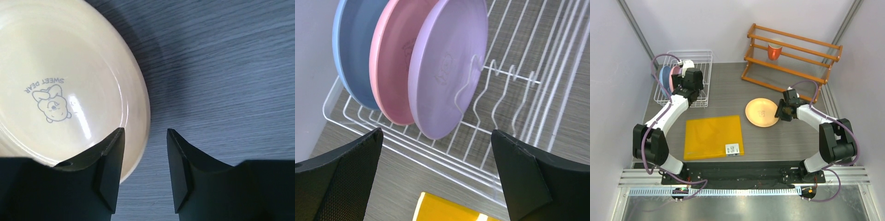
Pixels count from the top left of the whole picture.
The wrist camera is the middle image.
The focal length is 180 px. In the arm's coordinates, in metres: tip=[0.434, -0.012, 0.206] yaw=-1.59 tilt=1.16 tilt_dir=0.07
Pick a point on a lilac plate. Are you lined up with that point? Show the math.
Lilac plate: at (447, 64)
Spot straight below the gripper: (461, 148)
Offset right in the image ~ -0.004 m
Offset up in the image ~ 0.105 m
Image right, in the arm's axes = (cos(yaw), sin(yaw)) = (cos(-1.59), sin(-1.59)) = (-0.019, -1.000)
Image up, in the arm's axes = (-sin(yaw), cos(yaw)) = (1.000, -0.019)
Move = offset right * image right + offset up * image up = -0.004 * (-0.019, -1.000) + 0.105 * (1.000, -0.019) = (0.105, 0.002) m
Target = tip + move = (0.434, -0.012) + (0.105, 0.002) = (0.539, -0.010) m
Length of the move = sqrt(0.105**2 + 0.002**2) = 0.105 m
Lined up (within 0.02 m)? 0.105 >= 0.02, so no
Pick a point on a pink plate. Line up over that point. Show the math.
Pink plate: at (394, 64)
Spot straight below the gripper: (461, 148)
Offset right in the image ~ -0.067 m
Offset up in the image ~ 0.096 m
Image right, in the arm's axes = (cos(yaw), sin(yaw)) = (cos(-1.59), sin(-1.59)) = (-0.019, -1.000)
Image up, in the arm's axes = (-sin(yaw), cos(yaw)) = (1.000, -0.019)
Move = offset right * image right + offset up * image up = -0.067 * (-0.019, -1.000) + 0.096 * (1.000, -0.019) = (0.097, 0.065) m
Target = tip + move = (0.434, -0.012) + (0.097, 0.065) = (0.531, 0.053) m
Length of the move = sqrt(0.097**2 + 0.065**2) = 0.117 m
Lined up before moving (within 0.02 m)? 0.117 >= 0.02, so no
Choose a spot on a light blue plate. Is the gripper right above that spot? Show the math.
Light blue plate: at (352, 55)
Spot straight below the gripper: (461, 148)
Offset right in the image ~ -0.116 m
Offset up in the image ~ 0.106 m
Image right, in the arm's axes = (cos(yaw), sin(yaw)) = (cos(-1.59), sin(-1.59)) = (-0.019, -1.000)
Image up, in the arm's axes = (-sin(yaw), cos(yaw)) = (1.000, -0.019)
Move = offset right * image right + offset up * image up = -0.116 * (-0.019, -1.000) + 0.106 * (1.000, -0.019) = (0.108, 0.114) m
Target = tip + move = (0.434, -0.012) + (0.108, 0.114) = (0.542, 0.102) m
Length of the move = sqrt(0.108**2 + 0.114**2) = 0.157 m
Lined up (within 0.02 m)? 0.157 >= 0.02, so no
